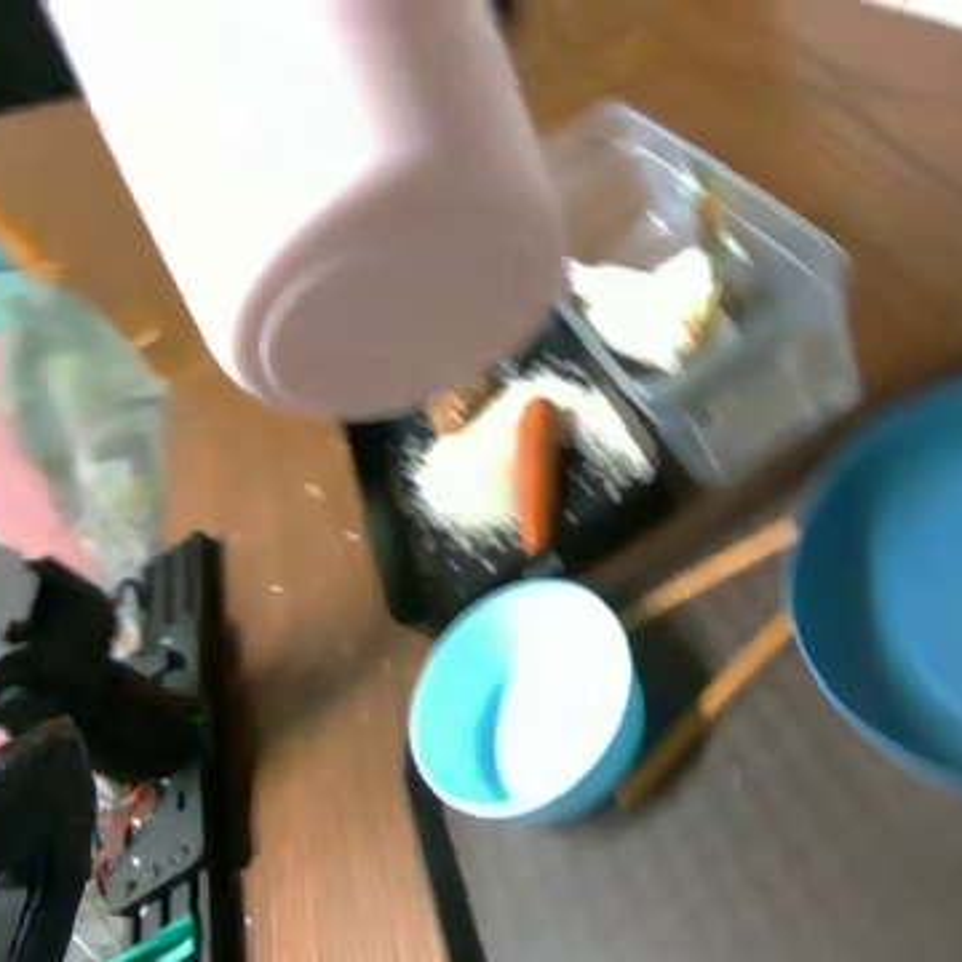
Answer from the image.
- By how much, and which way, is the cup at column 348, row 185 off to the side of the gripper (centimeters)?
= 2.8 to the left
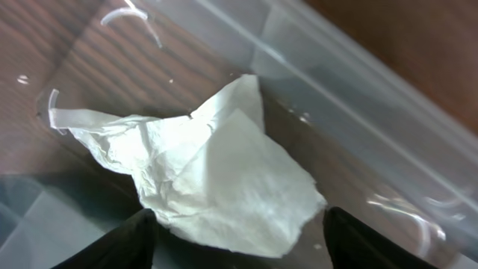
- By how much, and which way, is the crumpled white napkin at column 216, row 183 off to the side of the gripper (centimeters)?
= 1.4 to the left
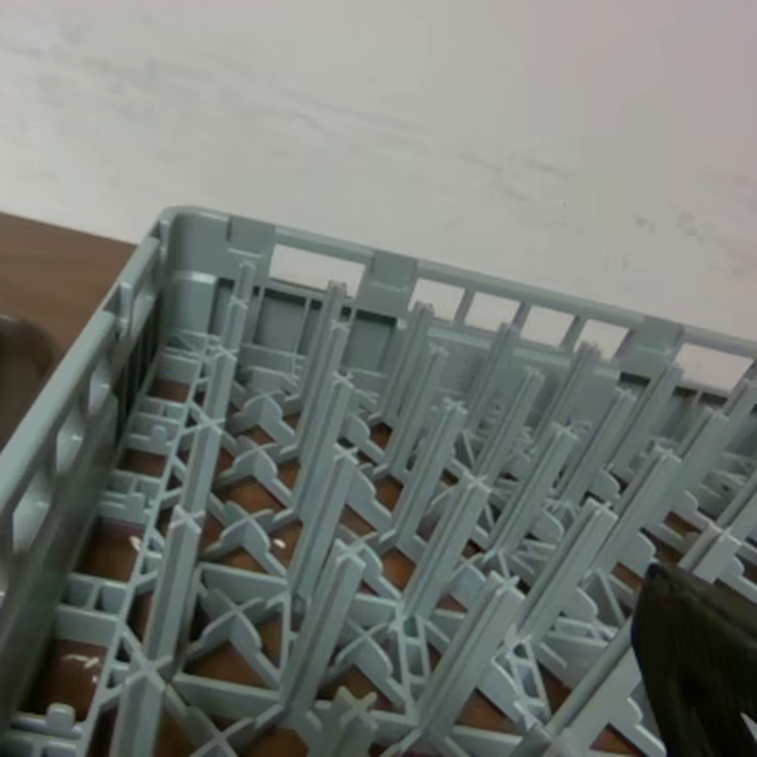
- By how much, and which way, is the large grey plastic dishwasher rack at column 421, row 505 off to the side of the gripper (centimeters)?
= 6.5 to the right
